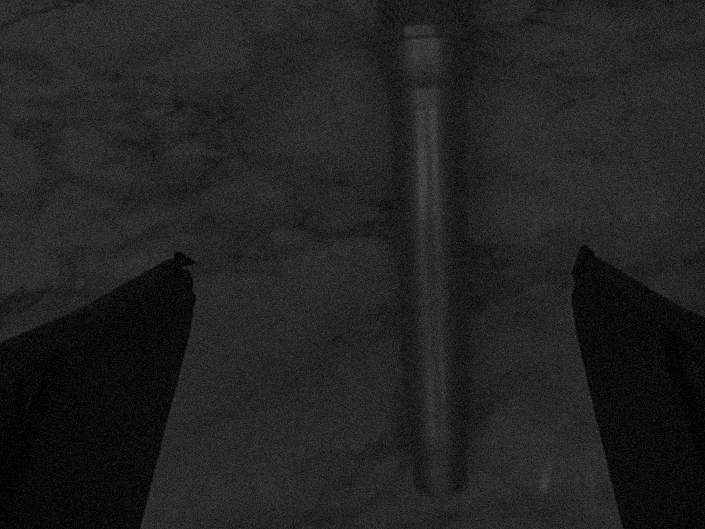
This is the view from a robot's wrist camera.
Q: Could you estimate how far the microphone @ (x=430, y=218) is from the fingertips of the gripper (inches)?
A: about 5.6 in
